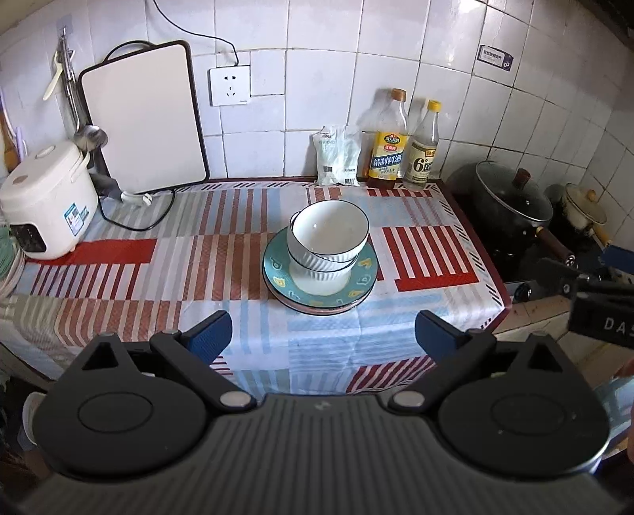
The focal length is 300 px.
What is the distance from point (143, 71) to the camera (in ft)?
1.453

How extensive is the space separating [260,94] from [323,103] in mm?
145

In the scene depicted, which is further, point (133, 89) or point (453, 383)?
point (133, 89)

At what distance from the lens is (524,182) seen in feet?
1.983

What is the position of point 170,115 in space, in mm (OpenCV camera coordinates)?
(-333, -304, 539)

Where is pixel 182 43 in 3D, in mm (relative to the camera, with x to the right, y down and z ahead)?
(-279, -424, 433)

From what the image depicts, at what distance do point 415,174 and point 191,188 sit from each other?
1.877 feet

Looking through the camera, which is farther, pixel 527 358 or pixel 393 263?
pixel 393 263

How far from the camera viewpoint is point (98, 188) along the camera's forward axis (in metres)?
0.606

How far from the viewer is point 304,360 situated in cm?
50.3

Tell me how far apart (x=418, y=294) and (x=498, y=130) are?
58.3cm

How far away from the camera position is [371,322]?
472 millimetres

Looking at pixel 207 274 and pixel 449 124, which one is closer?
pixel 207 274

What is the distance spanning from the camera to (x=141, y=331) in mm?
411

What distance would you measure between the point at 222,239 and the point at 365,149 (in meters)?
0.415

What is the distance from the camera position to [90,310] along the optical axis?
41.7 cm

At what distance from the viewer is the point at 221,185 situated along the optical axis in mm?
696
